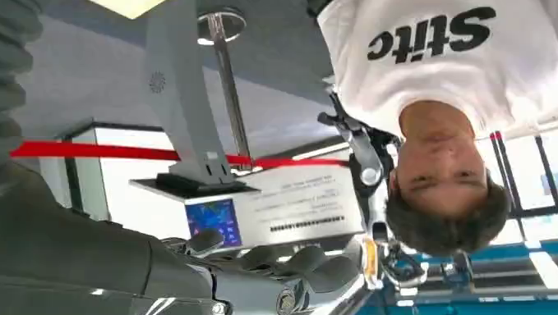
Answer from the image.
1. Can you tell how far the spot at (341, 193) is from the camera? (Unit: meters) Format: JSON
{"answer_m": 7.430}
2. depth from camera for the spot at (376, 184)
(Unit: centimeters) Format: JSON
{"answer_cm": 177.2}
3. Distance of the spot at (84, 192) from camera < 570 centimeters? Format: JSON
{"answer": true}
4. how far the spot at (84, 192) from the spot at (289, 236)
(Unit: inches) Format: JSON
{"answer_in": 209.6}
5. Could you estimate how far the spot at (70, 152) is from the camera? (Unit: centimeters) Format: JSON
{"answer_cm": 109.4}
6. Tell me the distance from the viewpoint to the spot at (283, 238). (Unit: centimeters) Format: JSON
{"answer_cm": 799.7}
